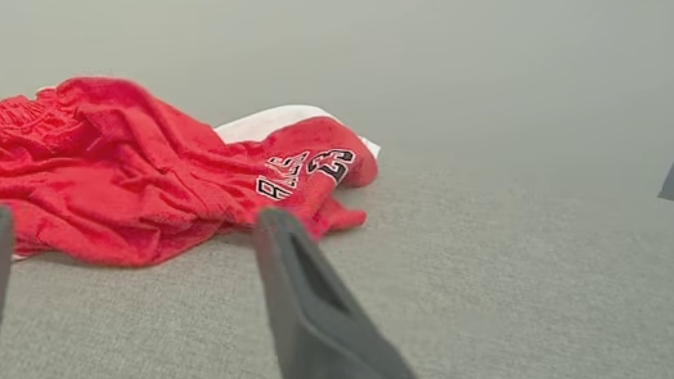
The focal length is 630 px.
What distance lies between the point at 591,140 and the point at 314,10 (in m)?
0.35

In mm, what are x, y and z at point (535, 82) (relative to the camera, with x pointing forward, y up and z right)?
(800, 121, 216)

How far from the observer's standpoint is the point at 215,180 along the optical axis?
0.38m

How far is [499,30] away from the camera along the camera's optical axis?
0.78m

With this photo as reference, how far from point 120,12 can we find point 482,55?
454 millimetres

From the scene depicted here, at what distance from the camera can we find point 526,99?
81.0 cm

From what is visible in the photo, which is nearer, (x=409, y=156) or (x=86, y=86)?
(x=86, y=86)

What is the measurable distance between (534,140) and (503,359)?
55.6cm

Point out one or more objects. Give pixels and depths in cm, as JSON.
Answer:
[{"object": "garment", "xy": [116, 170], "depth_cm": 37.6}]

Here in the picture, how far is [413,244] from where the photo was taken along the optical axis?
387 mm

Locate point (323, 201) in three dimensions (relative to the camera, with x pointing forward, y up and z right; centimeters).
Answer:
(37.9, -0.7, -0.9)

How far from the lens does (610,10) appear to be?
29.89 inches

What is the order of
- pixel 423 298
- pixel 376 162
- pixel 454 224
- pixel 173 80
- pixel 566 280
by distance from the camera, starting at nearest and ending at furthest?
1. pixel 423 298
2. pixel 566 280
3. pixel 454 224
4. pixel 376 162
5. pixel 173 80

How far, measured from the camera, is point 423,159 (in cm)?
51.6

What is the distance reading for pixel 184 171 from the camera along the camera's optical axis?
1.157 ft

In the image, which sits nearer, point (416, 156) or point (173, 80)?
point (416, 156)

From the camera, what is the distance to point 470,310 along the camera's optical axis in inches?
13.38

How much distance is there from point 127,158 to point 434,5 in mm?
496
